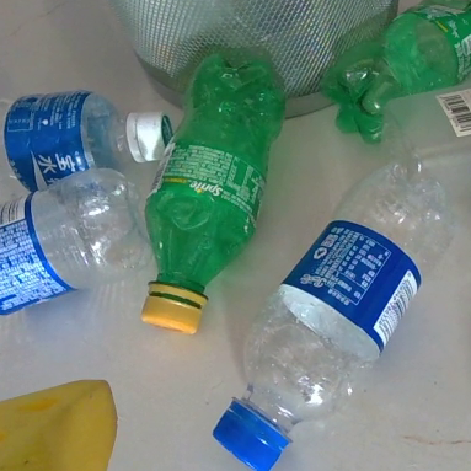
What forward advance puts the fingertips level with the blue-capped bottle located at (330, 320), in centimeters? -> About 9.8 centimeters.
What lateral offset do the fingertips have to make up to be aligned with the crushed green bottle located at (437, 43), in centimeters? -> Right 7.7 centimeters.
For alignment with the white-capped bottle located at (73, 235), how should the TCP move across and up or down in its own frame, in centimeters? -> Left 12.1 centimeters, down 3.7 centimeters.
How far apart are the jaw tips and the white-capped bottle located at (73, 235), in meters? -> About 0.194 meters.
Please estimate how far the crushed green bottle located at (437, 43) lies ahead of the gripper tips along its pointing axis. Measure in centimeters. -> About 25.5 centimeters.
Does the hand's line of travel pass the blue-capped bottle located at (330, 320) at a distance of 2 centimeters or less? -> No.
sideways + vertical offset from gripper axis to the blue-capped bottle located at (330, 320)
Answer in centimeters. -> Right 0.7 centimeters, down 5.2 centimeters.
